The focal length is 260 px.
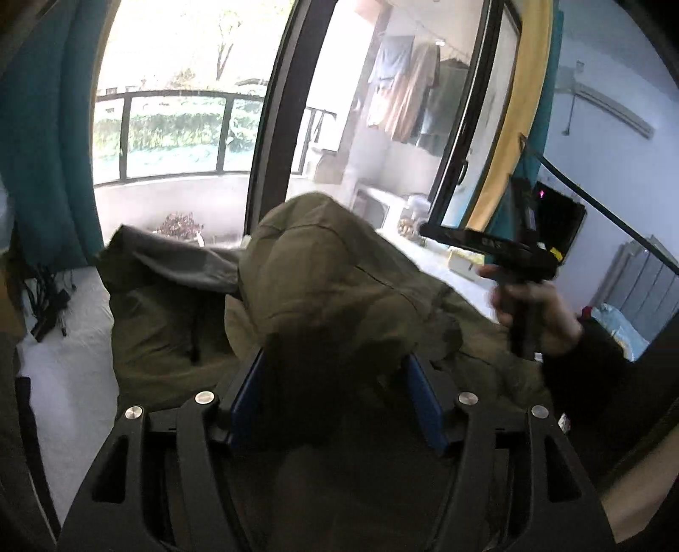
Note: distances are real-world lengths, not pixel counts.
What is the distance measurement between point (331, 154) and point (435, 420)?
2.13 metres

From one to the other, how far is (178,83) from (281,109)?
1372 mm

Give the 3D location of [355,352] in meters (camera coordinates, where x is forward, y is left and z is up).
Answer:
(0.116, -0.009, -0.034)

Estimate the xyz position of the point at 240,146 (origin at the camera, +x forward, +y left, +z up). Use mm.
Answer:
(1567, 654, 916)

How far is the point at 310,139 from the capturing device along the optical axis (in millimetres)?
1918

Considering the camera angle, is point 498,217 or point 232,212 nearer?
point 498,217

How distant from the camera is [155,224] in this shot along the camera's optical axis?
1354 millimetres

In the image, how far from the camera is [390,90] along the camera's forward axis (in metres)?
1.22

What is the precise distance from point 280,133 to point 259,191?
0.12m

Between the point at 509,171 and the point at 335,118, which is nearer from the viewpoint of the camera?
the point at 509,171

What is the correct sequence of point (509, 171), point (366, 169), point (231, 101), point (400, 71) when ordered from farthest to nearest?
point (366, 169), point (231, 101), point (400, 71), point (509, 171)

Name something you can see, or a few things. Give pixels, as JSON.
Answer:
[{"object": "white table", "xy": [63, 382]}, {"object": "olive green jacket", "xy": [339, 289]}, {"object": "teal curtain", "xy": [43, 148]}, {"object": "dark screen", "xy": [556, 221]}]

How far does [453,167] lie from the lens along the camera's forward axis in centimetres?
90.9

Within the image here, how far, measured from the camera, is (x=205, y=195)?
1510 mm

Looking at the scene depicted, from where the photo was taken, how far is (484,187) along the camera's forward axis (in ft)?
2.89

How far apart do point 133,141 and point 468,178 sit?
1.83 meters

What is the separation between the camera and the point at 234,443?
6.3 cm

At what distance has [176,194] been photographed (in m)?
1.37
